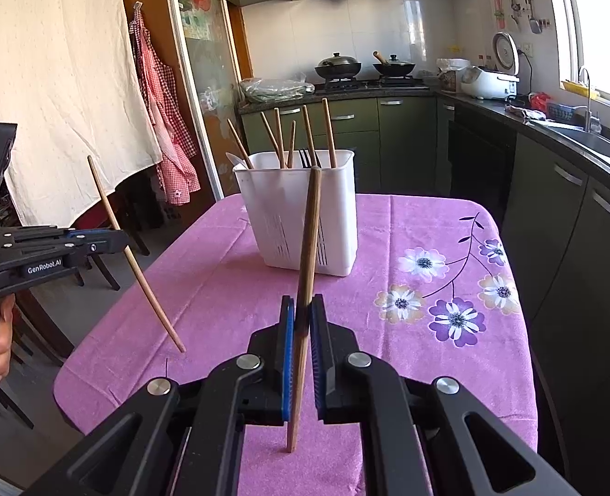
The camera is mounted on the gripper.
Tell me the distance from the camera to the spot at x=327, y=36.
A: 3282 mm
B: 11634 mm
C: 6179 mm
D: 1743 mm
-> D
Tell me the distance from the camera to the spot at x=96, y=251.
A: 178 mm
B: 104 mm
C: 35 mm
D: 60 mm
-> A
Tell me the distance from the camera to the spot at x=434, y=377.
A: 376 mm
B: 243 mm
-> B
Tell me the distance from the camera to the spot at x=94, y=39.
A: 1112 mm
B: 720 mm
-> B
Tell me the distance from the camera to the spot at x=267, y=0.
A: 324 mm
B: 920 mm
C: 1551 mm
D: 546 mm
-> C
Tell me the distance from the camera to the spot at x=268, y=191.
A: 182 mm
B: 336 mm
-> B
